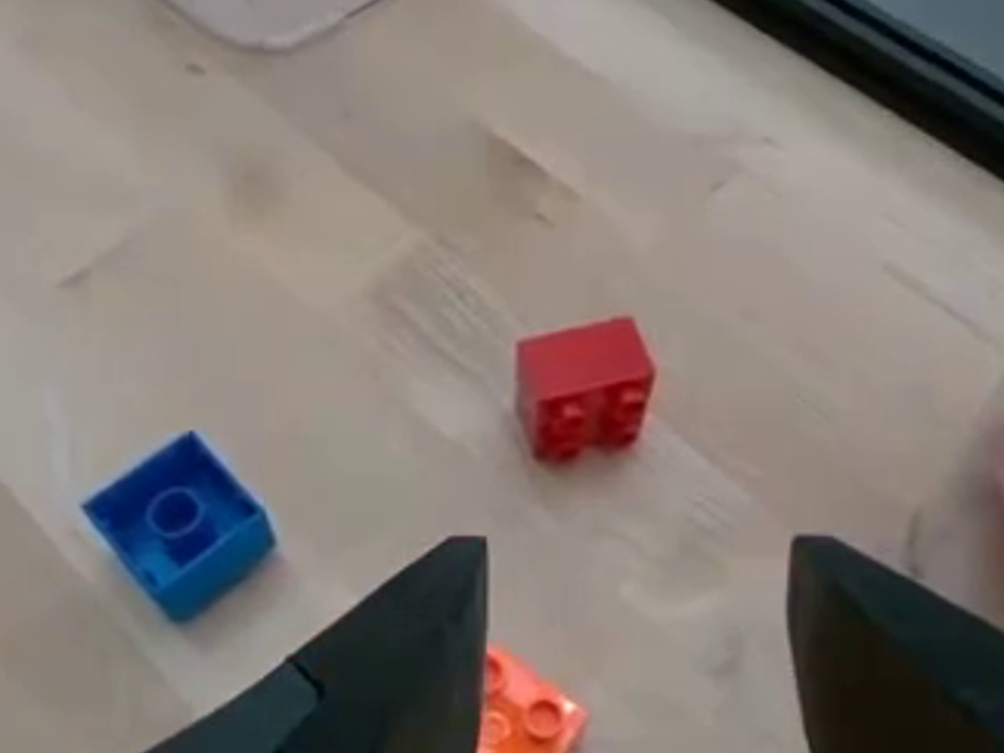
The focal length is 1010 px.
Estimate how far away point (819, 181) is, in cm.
34.1
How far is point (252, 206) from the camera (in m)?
0.323
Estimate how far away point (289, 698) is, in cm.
6.8
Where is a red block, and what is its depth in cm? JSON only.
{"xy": [584, 388], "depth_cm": 25.5}
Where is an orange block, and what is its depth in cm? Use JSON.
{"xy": [515, 739], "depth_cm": 22.0}
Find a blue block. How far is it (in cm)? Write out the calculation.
Location: (181, 519)
Edge pixels: (140, 466), (232, 587)
Span in the image = √((232 − 140)² + (587 − 466)²) = 152 px
Actual span ≈ 3.7 cm
Depth = focal length × actual span ÷ span in the image = 1010 × 3.7 ÷ 152 = 24.6 cm
